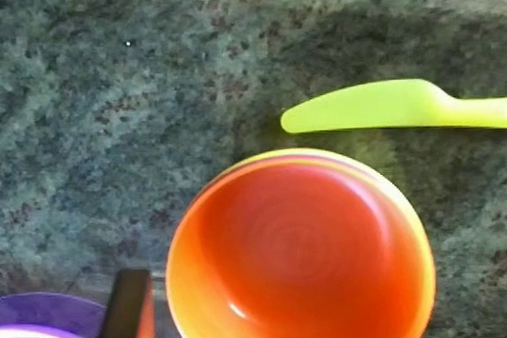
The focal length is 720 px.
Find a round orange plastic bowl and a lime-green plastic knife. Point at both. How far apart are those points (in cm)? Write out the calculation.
Round orange plastic bowl: pixel (301, 260), depth ≈ 37.6 cm
Lime-green plastic knife: pixel (387, 103), depth ≈ 34.8 cm
Offset in the image plane ≈ 8.7 cm
Depth offset = 37.6 - 34.8 = 2.8 cm
Distance = √(offset in the image plane² + depth offset²) = √(8.7² + 2.8²) = 9.1 cm
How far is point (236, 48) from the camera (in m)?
0.354
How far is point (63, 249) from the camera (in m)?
0.407
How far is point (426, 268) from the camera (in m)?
0.316
